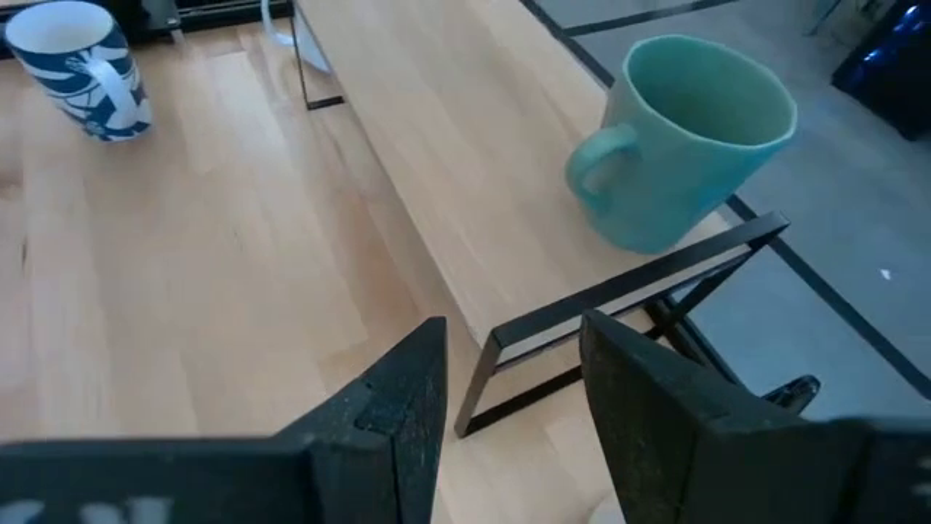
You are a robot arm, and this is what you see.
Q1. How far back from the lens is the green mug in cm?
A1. 26.5

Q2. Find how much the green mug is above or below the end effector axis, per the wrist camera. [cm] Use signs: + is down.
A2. -4.0

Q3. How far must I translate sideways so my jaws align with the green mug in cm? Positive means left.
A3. -12.1

